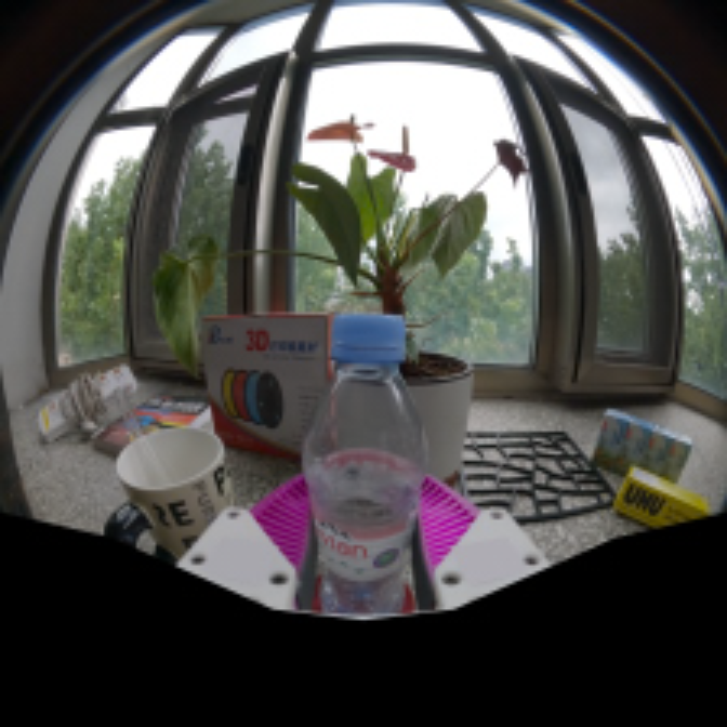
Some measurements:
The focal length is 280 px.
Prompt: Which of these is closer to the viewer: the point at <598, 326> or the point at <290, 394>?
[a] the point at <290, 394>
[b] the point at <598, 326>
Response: [a]

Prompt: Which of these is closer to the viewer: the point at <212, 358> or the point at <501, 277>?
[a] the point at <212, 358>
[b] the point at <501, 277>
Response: [a]

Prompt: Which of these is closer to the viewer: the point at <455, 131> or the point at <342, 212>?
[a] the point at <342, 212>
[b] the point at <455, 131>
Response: [a]

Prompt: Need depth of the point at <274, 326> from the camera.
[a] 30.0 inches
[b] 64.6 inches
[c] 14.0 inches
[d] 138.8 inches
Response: [c]

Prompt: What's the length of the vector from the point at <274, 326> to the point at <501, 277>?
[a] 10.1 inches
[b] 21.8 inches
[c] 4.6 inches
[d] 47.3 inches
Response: [b]

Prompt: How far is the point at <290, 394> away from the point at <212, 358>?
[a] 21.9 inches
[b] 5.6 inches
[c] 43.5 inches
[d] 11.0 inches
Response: [b]

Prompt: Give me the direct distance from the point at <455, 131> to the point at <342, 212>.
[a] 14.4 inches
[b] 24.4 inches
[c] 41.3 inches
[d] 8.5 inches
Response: [b]

